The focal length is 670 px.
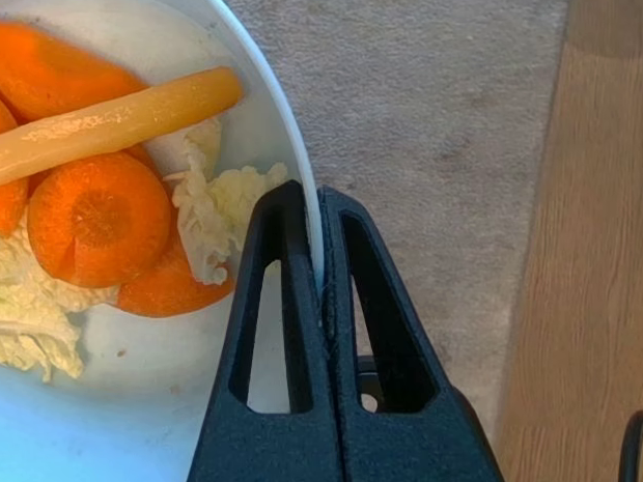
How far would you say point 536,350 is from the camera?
85.3cm

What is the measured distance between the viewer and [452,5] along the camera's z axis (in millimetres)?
739

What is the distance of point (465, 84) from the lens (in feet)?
2.49

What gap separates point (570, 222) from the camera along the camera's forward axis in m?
0.82

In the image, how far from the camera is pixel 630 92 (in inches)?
31.24

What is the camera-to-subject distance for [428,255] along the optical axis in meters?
0.80

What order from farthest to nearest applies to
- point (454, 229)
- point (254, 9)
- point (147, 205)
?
point (454, 229)
point (254, 9)
point (147, 205)

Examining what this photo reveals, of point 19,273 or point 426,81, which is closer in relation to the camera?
point 19,273

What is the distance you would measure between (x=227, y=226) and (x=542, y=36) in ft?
2.34

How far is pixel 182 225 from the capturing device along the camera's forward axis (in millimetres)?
141

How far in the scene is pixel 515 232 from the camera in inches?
31.86

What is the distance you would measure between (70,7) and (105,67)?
0.01 m

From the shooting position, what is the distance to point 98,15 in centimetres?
13.5

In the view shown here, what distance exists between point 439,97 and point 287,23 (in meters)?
0.19

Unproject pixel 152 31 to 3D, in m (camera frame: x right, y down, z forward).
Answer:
(-0.036, -0.045, 0.138)

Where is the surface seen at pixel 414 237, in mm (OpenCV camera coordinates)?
(106, -3, 792)

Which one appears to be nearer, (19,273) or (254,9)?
(19,273)

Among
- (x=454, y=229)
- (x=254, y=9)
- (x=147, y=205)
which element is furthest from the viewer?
(x=454, y=229)

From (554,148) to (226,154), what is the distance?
0.72 metres

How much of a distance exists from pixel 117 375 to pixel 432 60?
0.66 meters

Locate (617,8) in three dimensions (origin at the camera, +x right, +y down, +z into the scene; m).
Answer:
(0.329, -0.260, 0.770)
